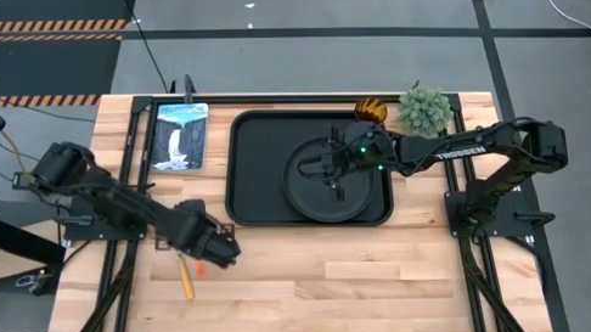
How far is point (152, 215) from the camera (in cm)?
70.2
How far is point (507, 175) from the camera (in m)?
0.789
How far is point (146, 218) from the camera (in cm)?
69.6
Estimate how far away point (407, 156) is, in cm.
79.1
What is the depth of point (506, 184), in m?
0.812
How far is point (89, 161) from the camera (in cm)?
67.3
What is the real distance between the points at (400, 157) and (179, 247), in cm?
47.2
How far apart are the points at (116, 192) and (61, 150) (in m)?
0.123
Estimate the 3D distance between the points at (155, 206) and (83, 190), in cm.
12.1
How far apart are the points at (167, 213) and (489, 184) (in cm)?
68.6
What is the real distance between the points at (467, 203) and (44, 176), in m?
0.883
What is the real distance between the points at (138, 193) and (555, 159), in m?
0.736
